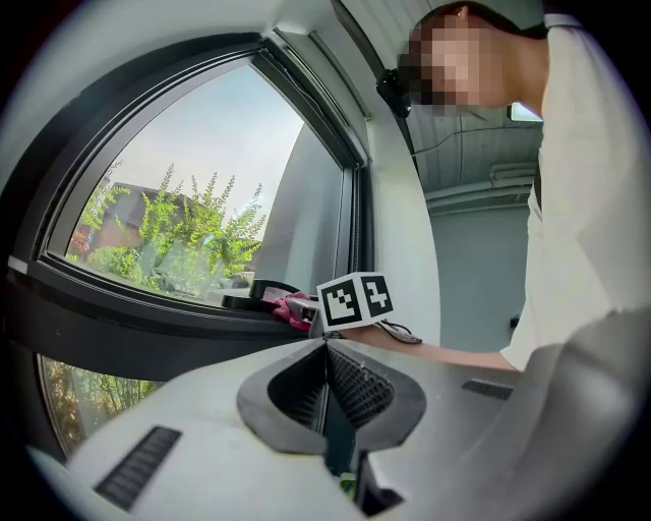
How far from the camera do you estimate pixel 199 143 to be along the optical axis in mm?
1271

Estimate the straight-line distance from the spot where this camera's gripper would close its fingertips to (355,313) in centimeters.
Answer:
6.9

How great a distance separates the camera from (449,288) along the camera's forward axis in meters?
1.572

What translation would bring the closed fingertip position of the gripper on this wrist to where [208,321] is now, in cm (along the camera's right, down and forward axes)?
(-15.4, 2.0, 5.0)

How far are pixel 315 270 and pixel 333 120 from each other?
0.644 metres

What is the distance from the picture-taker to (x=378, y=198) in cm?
65.6

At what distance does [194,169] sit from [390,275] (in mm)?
2483

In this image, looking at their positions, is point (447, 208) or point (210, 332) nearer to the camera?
point (210, 332)

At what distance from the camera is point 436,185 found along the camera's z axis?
5.157ft

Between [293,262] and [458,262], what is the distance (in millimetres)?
2017

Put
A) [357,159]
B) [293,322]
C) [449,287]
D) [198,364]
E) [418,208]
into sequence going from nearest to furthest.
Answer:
[198,364] → [293,322] → [418,208] → [357,159] → [449,287]

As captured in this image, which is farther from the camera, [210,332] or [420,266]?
[420,266]

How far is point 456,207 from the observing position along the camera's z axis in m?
1.601

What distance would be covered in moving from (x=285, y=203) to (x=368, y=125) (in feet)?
2.842

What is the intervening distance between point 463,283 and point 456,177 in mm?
1312

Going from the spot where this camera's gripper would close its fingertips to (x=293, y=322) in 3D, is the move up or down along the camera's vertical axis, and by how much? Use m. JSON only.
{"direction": "down", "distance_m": 0.057}

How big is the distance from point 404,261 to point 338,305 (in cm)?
42.7

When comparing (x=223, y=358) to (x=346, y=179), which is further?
(x=346, y=179)

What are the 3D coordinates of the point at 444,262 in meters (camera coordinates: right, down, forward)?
(1.545, -0.014, 1.690)

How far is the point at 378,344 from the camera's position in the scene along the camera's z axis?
0.183 m

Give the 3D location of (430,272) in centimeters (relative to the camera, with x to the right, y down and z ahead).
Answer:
(35.2, 3.0, 44.8)

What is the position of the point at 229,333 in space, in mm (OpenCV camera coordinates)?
(-131, 97, 182)

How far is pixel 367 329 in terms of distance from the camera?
19.6 centimetres

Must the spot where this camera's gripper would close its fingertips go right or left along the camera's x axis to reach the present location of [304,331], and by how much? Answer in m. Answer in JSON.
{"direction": "left", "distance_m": 0.048}

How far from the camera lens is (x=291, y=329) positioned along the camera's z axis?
27.3 cm

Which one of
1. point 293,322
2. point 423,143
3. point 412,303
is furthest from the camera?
point 423,143

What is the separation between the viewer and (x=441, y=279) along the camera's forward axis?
165.0 cm
